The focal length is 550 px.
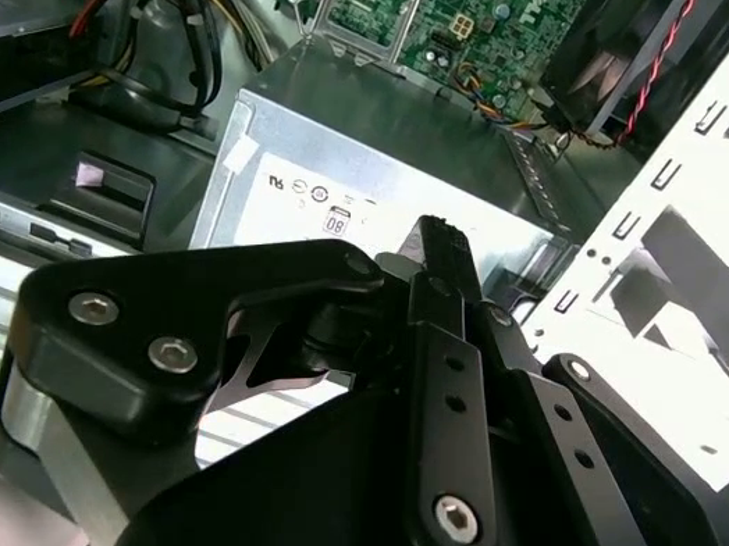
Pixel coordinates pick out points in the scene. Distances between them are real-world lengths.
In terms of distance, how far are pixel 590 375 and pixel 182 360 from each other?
0.271 feet

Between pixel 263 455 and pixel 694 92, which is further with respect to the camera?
pixel 694 92

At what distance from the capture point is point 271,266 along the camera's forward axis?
104 millimetres

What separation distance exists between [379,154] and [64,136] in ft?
0.688

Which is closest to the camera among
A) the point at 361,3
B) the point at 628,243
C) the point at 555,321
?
the point at 628,243

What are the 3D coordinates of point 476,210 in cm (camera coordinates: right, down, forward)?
(4.4, -2.4, 21.4)

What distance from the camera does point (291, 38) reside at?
0.332 metres

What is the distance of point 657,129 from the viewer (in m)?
0.184

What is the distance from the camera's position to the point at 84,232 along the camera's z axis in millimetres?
225

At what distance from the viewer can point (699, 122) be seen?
175mm

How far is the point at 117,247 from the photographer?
0.227m

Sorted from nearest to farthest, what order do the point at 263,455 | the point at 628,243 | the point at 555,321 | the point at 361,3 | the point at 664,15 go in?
the point at 263,455, the point at 664,15, the point at 628,243, the point at 555,321, the point at 361,3

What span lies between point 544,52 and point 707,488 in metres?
0.282

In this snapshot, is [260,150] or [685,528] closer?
[685,528]

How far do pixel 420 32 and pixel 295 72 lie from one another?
106mm

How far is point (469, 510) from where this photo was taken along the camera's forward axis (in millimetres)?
64

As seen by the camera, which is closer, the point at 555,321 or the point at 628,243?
the point at 628,243

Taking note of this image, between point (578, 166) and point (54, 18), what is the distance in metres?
0.271

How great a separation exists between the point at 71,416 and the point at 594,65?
0.733 feet

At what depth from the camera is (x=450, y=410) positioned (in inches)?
3.14

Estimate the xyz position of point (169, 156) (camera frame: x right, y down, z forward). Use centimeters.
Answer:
(-12.1, -7.2, 34.8)

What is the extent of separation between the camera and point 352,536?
0.213 ft

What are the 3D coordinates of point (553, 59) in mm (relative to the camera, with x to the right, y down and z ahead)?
(92, -104, 264)
